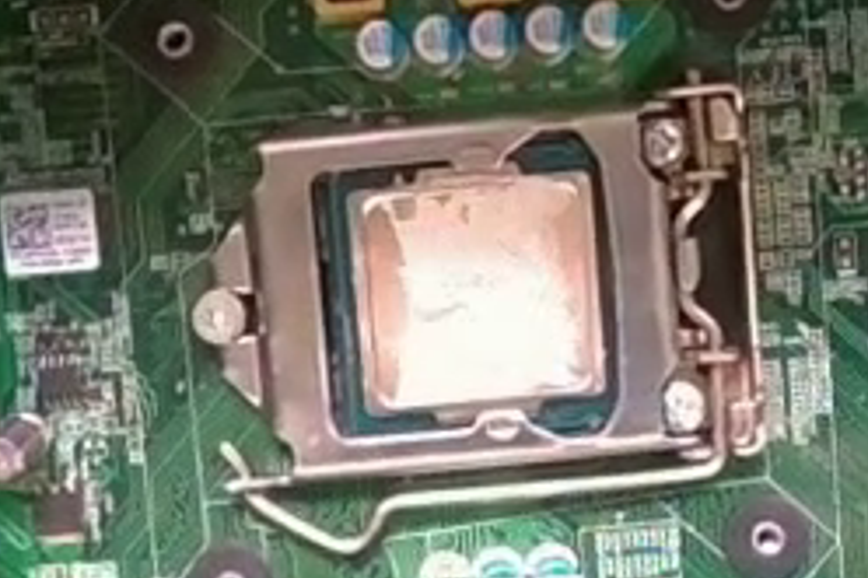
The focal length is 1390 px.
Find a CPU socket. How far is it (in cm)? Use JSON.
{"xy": [488, 296], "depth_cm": 18.5}
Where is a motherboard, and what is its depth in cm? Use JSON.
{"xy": [316, 106], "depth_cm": 18.5}
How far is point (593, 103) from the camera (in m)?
0.18
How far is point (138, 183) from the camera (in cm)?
18.7
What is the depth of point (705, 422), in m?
0.19
